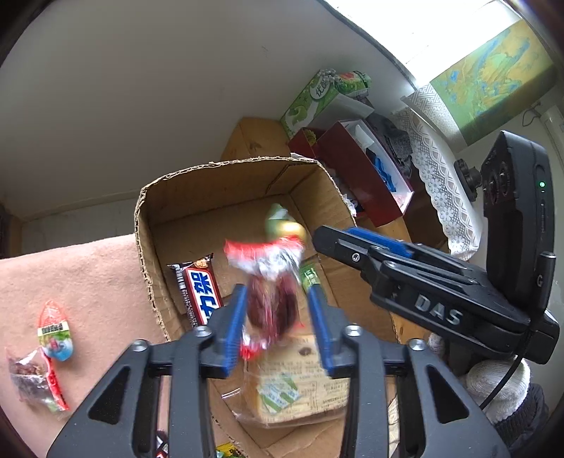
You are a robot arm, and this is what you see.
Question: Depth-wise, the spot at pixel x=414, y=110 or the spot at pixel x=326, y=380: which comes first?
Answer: The spot at pixel x=326, y=380.

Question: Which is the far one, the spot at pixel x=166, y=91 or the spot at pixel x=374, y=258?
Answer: The spot at pixel x=166, y=91.

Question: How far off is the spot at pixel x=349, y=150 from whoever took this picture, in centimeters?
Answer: About 52.6 cm.

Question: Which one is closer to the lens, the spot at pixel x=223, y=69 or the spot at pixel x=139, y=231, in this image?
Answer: The spot at pixel x=139, y=231.

